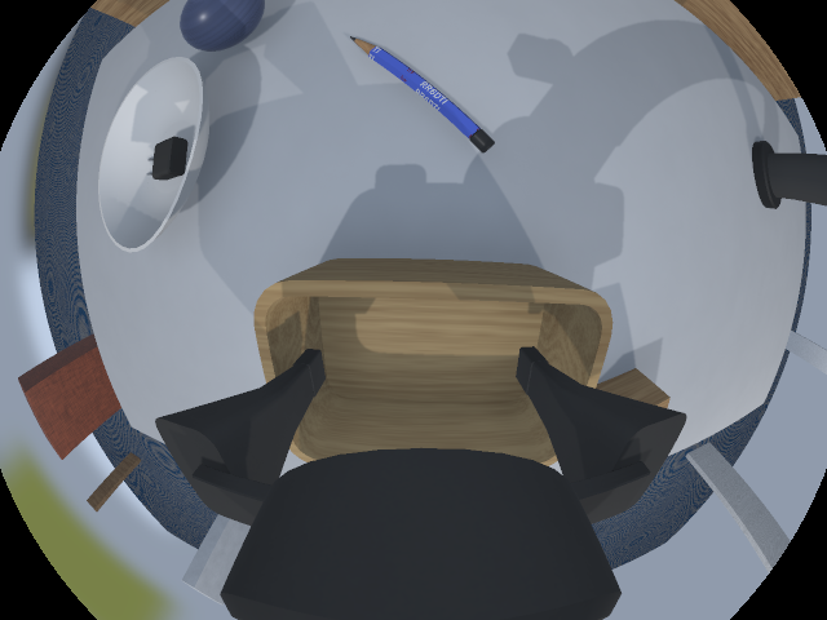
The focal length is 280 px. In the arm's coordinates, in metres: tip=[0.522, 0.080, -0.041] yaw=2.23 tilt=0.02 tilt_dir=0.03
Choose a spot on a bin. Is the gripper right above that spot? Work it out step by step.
Bin: pixel (428, 351)
Where the gripper would land: (421, 335)
Error right in the picture ≈ 0.004 m
Error up in the picture ≈ -0.012 m
Picture right, in the arm's axes = (cos(yaw), sin(yaw)) = (cos(2.23), sin(2.23)) = (-0.612, 0.790)
Picture up, in the arm's axes = (-sin(yaw), cos(yaw)) = (-0.790, -0.612)
Move = error right × picture right + error up × picture up = 0.004 × (-0.612, 0.790) + (-0.012) × (-0.790, -0.612) = (0.007, 0.011) m
Target = tip + move = (0.522, 0.080) + (0.007, 0.011) = (0.529, 0.091) m
Length of the move = √(0.007² + 0.011²) = 0.013 m
Lined up (within 0.02 m)? 0.013 < 0.02, so yes
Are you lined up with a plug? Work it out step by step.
Plug: pixel (169, 159)
Where the gripper would land: (421, 335)
Error right in the picture ≈ -0.180 m
Error up in the picture ≈ 0.140 m
Picture right, in the arm's axes = (cos(yaw), sin(yaw)) = (cos(2.23), sin(2.23)) = (-0.612, 0.790)
Picture up, in the arm's axes = (-sin(yaw), cos(yaw)) = (-0.790, -0.612)
Move = error right × picture right + error up × picture up = -0.180 × (-0.612, 0.790) + 0.140 × (-0.790, -0.612) = (0.000, -0.228) m
Target = tip + move = (0.522, 0.080) + (0.000, -0.228) = (0.522, -0.148) m
Length of the move = √(0.000² + (-0.228)²) = 0.228 m
Lined up (within 0.02 m)? 0.228 ≥ 0.02, so no
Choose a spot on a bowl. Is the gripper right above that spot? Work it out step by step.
Bowl: pixel (141, 190)
Where the gripper would land: (421, 335)
Error right in the picture ≈ -0.245 m
Error up in the picture ≈ 0.133 m
Picture right, in the arm's axes = (cos(yaw), sin(yaw)) = (cos(2.23), sin(2.23)) = (-0.612, 0.790)
Picture up, in the arm's axes = (-sin(yaw), cos(yaw)) = (-0.790, -0.612)
Move = error right × picture right + error up × picture up = -0.245 × (-0.612, 0.790) + 0.133 × (-0.790, -0.612) = (0.045, -0.275) m
Target = tip + move = (0.522, 0.080) + (0.045, -0.275) = (0.567, -0.195) m
Length of the move = √(0.045² + (-0.275)²) = 0.279 m
Lined up (within 0.02 m)? 0.279 ≥ 0.02, so no
